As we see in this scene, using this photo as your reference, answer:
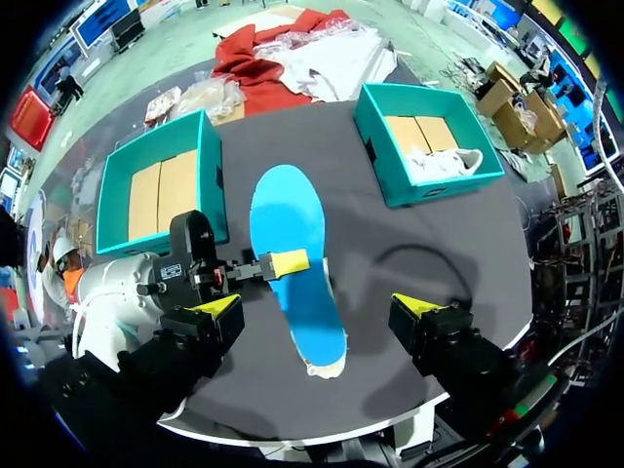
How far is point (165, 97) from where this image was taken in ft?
4.52

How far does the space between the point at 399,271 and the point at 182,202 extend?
587 millimetres

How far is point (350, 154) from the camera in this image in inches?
20.76

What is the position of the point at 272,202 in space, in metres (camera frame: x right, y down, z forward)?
(-0.050, -0.027, 0.244)

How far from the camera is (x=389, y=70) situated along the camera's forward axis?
5.261 ft

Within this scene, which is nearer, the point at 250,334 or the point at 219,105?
the point at 250,334

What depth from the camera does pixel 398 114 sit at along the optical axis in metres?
0.55

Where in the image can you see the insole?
(290, 212)

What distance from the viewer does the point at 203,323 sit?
67 mm

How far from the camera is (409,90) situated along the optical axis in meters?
0.44

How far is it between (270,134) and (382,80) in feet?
5.60

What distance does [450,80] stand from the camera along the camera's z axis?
1.71 m

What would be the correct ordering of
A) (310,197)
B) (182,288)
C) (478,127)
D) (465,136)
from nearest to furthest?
(182,288)
(310,197)
(478,127)
(465,136)

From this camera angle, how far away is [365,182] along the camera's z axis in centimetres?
51.0

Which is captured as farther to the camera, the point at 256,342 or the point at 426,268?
the point at 426,268

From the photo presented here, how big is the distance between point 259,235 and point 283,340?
0.32 m

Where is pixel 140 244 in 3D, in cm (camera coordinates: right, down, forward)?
(-37.4, 4.2, 32.8)

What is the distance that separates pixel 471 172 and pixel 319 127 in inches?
17.50
